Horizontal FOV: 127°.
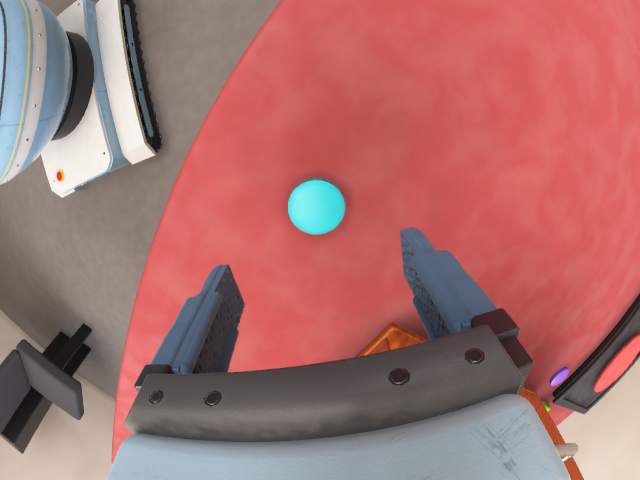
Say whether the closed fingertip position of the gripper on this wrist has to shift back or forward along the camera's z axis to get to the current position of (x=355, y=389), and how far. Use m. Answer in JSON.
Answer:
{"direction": "back", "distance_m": 0.098}

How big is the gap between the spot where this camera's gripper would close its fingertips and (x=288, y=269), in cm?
10.2

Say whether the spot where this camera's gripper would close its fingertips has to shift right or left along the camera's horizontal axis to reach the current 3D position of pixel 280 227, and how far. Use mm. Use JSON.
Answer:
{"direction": "left", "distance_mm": 31}

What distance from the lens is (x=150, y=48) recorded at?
744 mm

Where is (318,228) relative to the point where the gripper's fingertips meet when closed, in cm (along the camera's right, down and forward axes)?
(0.0, -2.5, 7.2)

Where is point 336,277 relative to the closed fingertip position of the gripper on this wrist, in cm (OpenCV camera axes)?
(1.6, 1.7, 10.3)

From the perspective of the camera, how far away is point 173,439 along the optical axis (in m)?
0.05

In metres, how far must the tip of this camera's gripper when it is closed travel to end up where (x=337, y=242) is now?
0.09

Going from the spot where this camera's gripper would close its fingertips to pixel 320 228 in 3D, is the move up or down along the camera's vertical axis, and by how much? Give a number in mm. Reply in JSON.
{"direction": "up", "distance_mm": 25}

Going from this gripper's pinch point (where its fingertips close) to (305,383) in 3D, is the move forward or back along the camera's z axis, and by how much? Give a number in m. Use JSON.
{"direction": "back", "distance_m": 0.094}

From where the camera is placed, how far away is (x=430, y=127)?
202 millimetres

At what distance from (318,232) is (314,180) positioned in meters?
0.04

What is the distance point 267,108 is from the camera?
19.5 centimetres

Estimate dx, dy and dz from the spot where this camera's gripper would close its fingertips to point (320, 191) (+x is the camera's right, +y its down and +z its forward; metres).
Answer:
(0.002, -0.052, 0.060)

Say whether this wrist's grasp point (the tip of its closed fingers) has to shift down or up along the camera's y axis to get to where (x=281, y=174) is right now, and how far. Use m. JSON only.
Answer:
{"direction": "up", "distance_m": 0.066}

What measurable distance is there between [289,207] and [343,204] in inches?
1.63

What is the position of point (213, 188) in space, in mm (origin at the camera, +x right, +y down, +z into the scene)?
(-86, -41, 220)

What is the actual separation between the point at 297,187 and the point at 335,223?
4.1cm

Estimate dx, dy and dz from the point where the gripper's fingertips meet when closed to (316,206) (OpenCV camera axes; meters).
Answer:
(-0.001, -0.041, 0.065)

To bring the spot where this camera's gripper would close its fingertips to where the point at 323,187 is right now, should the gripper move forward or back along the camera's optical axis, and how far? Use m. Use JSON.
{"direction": "forward", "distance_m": 0.059}
